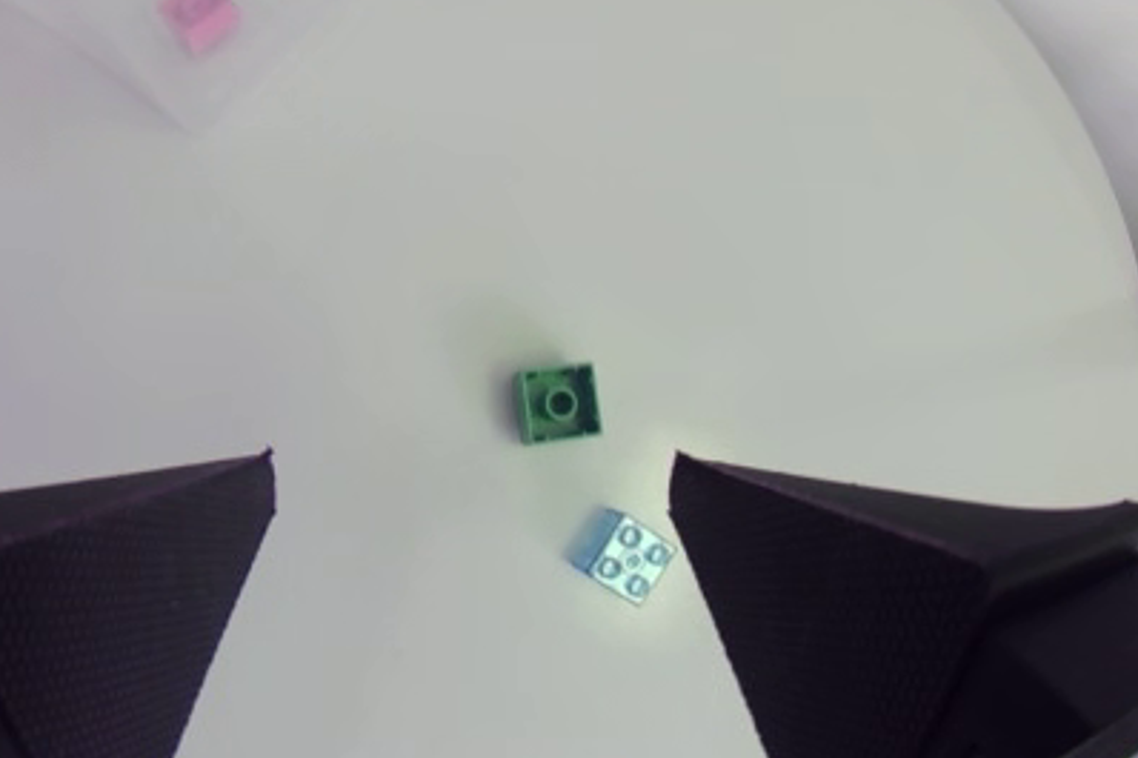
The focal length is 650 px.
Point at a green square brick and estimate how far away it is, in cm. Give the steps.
Position in the image: (553, 393)
Endpoints: (519, 409), (595, 398)
Size in the image = √((595 − 519)² + (409 − 398)²) = 77 px
Real size ≈ 3.3 cm
Depth = focal length × real size ÷ size in the image = 650 × 3.3 ÷ 77 = 27.9 cm
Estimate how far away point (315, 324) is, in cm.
28.3
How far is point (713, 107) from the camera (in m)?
0.333
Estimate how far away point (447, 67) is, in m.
0.317
